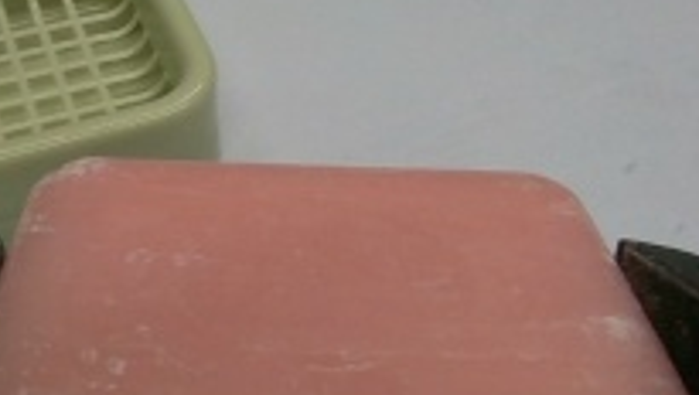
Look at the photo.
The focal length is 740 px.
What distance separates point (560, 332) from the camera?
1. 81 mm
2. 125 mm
1
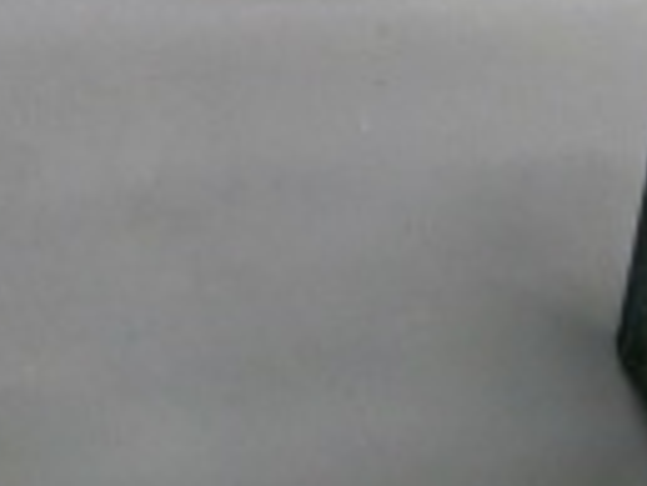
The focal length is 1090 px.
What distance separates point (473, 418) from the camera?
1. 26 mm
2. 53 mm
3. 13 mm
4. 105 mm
4
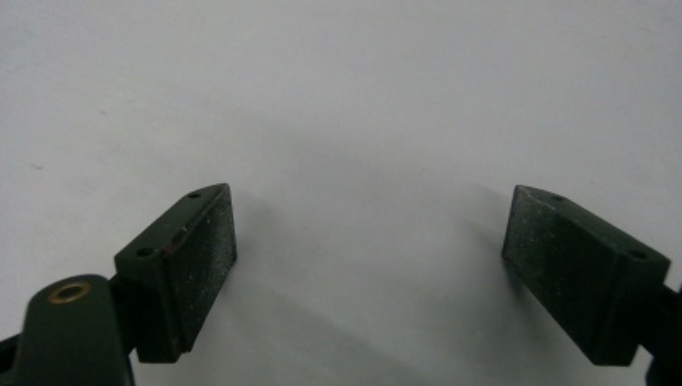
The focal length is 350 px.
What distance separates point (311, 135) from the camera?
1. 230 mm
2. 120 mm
2
